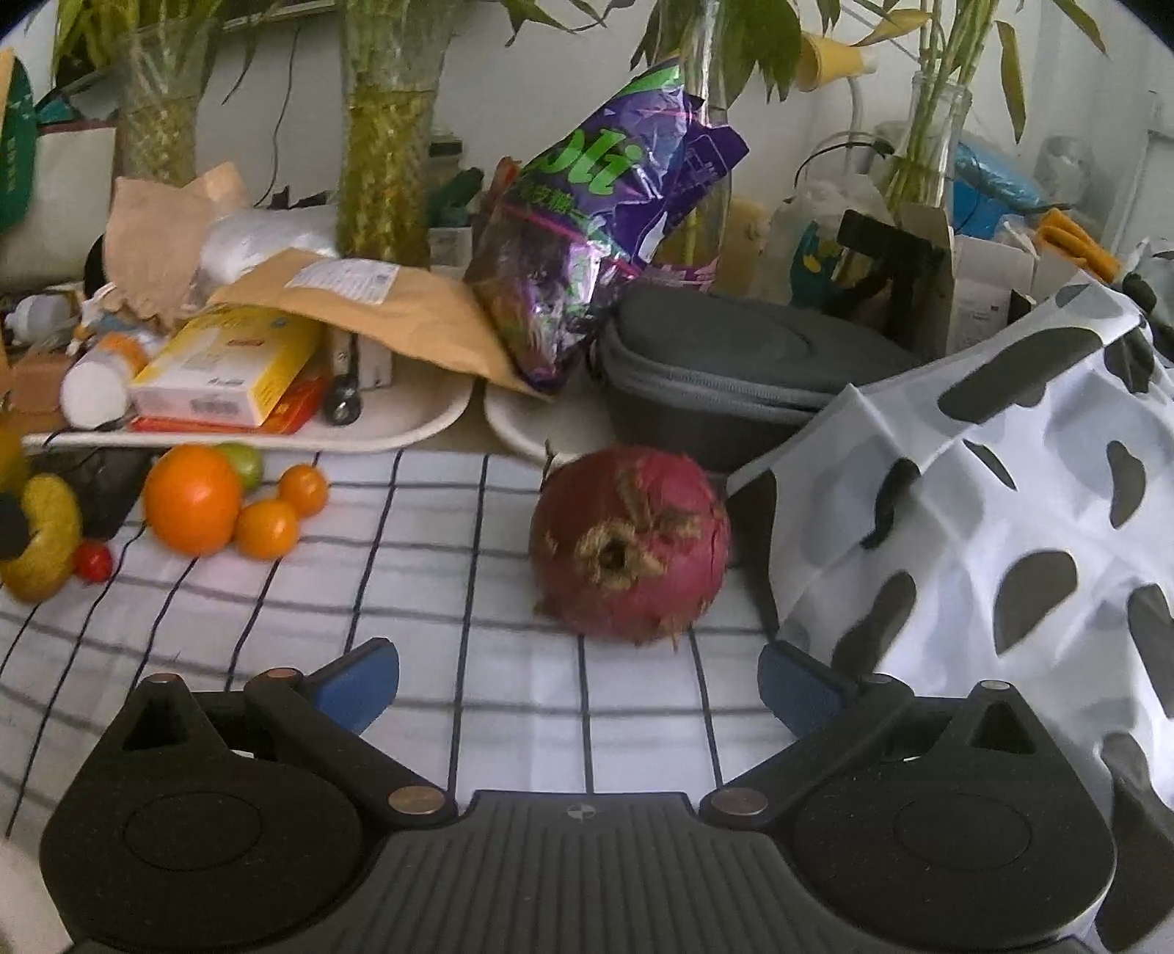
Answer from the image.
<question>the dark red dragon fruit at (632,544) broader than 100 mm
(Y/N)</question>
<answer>N</answer>
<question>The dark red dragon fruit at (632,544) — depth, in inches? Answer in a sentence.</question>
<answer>Measured from the camera, the dark red dragon fruit at (632,544) is 7.0 in away.</answer>
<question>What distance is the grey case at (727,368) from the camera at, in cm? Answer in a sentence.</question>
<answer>The distance from the camera to the grey case at (727,368) is 24.9 cm.</answer>
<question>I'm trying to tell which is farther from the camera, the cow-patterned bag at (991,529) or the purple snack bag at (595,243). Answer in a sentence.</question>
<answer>Of the cow-patterned bag at (991,529) and the purple snack bag at (595,243), the camera is farther from the purple snack bag.</answer>
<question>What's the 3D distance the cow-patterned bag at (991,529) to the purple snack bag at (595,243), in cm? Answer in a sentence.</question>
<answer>A string stretched from the cow-patterned bag at (991,529) to the purple snack bag at (595,243) would measure 24.9 cm.</answer>
